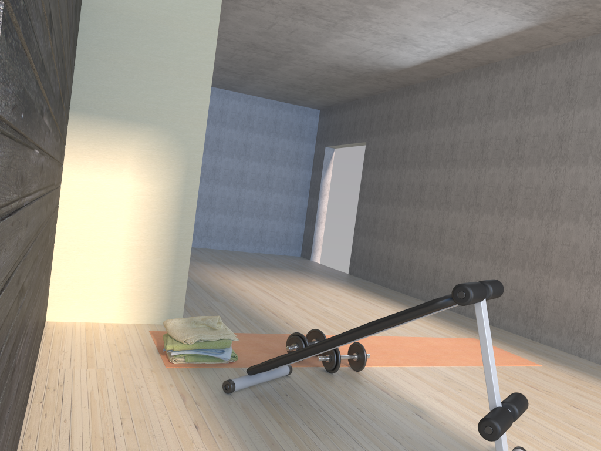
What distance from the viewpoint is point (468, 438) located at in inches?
93.6

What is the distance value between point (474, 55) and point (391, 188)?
7.30ft

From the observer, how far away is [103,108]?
11.1ft

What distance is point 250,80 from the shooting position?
8042mm

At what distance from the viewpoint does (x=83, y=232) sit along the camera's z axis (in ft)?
11.2

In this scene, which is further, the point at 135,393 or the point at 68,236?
the point at 68,236

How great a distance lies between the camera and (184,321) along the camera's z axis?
3113mm

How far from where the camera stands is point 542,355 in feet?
13.9

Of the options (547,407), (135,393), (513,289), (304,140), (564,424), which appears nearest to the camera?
(135,393)

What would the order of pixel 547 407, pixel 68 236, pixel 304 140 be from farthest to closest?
pixel 304 140 > pixel 68 236 > pixel 547 407

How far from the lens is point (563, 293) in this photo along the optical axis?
4.56 metres

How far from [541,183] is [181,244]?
3.39m

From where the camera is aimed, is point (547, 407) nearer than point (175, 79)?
Yes

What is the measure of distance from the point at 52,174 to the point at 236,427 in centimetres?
127

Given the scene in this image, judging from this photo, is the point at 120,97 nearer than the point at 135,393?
No

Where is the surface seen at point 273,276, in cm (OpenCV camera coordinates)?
(-34, 66, 671)

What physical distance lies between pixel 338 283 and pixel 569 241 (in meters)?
3.01

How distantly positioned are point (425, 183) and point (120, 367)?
474cm

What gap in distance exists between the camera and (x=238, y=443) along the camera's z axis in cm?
204

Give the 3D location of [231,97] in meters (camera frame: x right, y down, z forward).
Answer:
(-1.20, -2.23, 9.04)

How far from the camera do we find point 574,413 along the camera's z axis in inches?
115

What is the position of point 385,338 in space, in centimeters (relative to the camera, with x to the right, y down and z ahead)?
(67, 89, 411)

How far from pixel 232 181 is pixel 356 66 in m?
3.51
